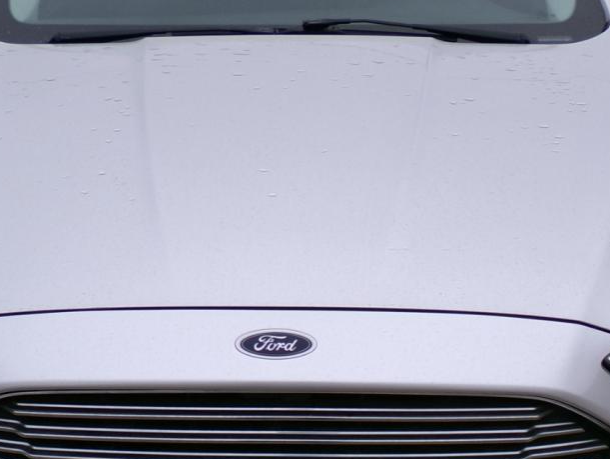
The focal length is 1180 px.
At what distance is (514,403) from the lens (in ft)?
5.86

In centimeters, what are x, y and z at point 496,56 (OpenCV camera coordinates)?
(45, -41, 282)

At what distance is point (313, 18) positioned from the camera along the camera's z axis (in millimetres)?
3073

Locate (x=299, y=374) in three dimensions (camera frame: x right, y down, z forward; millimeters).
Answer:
(-9, 215, 1748)

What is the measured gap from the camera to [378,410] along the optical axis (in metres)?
1.77

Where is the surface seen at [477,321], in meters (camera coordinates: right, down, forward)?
(0.27, 0.14, 1.84)

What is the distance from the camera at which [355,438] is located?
1.77 m

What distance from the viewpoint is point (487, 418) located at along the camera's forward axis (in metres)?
1.78

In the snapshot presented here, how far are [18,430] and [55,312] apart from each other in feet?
0.64

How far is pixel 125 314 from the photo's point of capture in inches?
73.0

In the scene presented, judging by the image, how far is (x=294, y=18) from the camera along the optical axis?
3.07 meters

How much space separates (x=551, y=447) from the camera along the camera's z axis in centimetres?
180

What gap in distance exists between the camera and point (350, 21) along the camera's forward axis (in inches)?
120
